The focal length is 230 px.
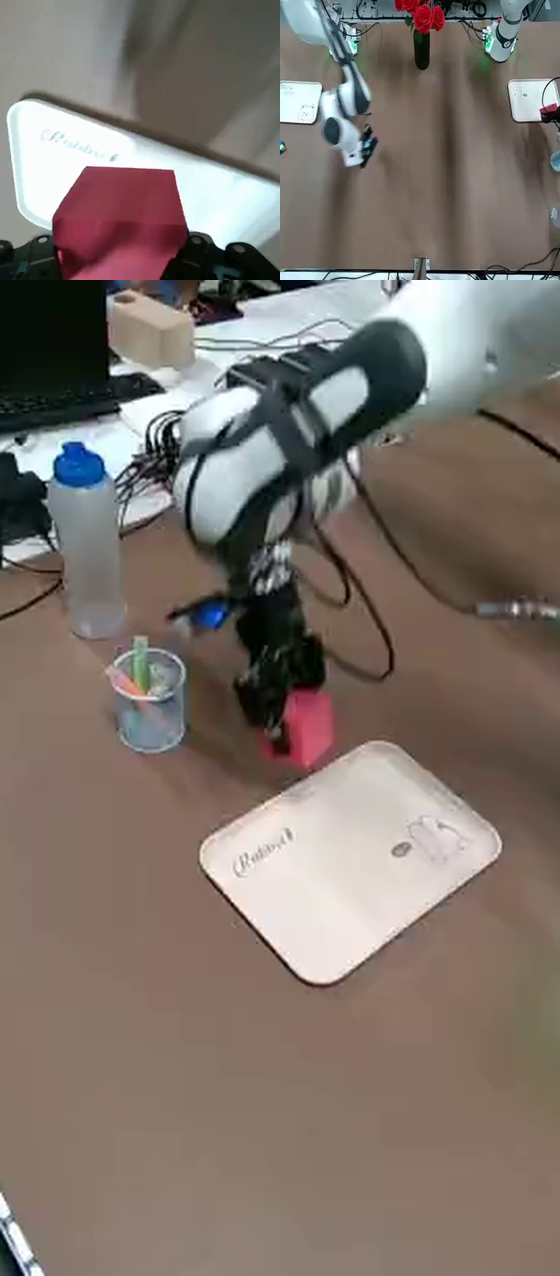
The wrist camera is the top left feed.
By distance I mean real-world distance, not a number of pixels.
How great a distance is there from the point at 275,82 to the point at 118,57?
11.6 cm

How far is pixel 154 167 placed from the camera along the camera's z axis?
230 millimetres

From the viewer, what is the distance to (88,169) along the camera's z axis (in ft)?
0.51

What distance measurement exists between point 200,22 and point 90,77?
0.09m

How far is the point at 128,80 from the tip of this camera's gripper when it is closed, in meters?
0.10

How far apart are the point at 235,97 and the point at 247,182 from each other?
91 millimetres

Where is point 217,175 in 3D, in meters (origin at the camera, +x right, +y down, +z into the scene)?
(0.076, 0.035, 0.221)

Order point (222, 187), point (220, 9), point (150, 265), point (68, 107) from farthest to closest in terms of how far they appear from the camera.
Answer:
point (222, 187), point (68, 107), point (220, 9), point (150, 265)

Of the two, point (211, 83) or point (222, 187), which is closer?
point (211, 83)

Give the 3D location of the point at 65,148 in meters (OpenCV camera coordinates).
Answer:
(-0.078, 0.009, 0.236)

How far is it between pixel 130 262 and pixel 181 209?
0.04 metres

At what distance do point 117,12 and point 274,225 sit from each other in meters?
0.26

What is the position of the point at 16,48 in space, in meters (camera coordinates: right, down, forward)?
(-0.100, -0.074, 0.182)

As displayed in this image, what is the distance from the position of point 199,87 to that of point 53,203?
241mm

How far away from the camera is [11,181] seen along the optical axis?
0.948 ft

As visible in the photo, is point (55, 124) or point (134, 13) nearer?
point (134, 13)

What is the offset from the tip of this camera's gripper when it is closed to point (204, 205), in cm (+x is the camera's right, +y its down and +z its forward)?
(8.0, 1.9, 9.4)

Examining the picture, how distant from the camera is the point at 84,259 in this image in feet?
0.35

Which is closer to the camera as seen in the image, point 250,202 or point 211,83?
point 211,83

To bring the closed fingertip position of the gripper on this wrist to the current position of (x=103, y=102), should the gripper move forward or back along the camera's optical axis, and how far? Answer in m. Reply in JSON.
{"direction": "forward", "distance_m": 0.042}

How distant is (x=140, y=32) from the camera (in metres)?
0.16

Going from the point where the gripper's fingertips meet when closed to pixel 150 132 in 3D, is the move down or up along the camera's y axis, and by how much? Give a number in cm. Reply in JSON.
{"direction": "up", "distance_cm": 6.0}

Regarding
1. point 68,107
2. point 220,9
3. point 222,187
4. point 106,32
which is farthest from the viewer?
point 222,187

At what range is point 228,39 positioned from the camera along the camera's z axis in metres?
0.15

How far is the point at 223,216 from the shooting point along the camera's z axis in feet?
0.83

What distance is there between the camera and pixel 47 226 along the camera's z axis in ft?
1.08

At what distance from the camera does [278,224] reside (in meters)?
0.24
